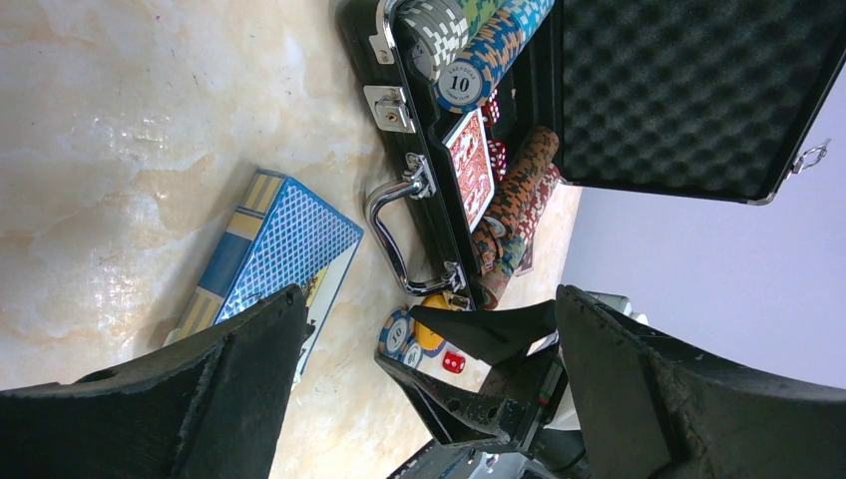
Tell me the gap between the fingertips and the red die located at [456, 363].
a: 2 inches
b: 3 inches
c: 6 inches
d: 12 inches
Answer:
d: 12 inches
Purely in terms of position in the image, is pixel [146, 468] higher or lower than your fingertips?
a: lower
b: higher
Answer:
a: lower
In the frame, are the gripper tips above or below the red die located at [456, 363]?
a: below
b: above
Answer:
b: above
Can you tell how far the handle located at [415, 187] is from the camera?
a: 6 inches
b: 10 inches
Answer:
b: 10 inches
